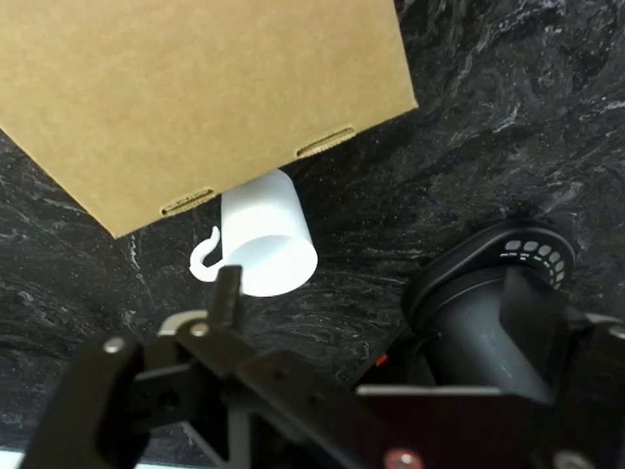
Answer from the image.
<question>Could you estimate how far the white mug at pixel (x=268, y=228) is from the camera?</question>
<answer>330 mm</answer>
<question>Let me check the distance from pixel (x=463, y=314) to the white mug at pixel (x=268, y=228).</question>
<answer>264 mm</answer>
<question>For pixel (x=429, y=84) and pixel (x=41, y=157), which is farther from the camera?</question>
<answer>pixel (x=429, y=84)</answer>
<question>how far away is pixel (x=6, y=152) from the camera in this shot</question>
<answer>341 mm</answer>
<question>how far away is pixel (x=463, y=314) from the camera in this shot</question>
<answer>499 mm</answer>
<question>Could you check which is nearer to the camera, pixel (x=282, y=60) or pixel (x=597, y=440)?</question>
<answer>pixel (x=597, y=440)</answer>
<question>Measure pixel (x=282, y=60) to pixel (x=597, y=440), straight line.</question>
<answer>220 mm</answer>
